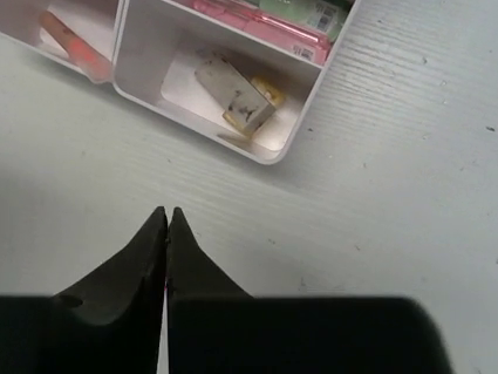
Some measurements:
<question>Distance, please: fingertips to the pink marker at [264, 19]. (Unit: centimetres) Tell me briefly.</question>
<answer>Approximately 15.5cm.</answer>
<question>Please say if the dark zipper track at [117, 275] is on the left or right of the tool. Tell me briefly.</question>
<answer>I don't see a dark zipper track.</answer>
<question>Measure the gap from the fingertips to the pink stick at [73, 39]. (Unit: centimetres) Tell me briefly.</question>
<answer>Estimated at 13.8cm.</answer>
